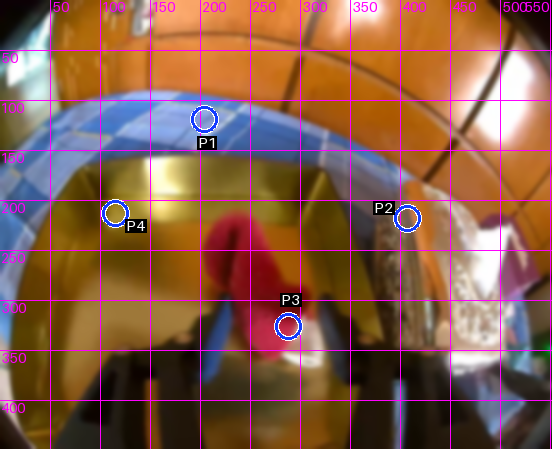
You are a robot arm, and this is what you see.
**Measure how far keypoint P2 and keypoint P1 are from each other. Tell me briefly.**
~13.4 inches

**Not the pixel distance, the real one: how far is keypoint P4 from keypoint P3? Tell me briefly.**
Close to 8.1 inches.

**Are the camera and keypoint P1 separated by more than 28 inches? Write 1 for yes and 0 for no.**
0

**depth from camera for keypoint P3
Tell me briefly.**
The camera is 4.4 inches from keypoint P3.

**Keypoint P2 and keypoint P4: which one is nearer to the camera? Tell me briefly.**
It's keypoint P2.

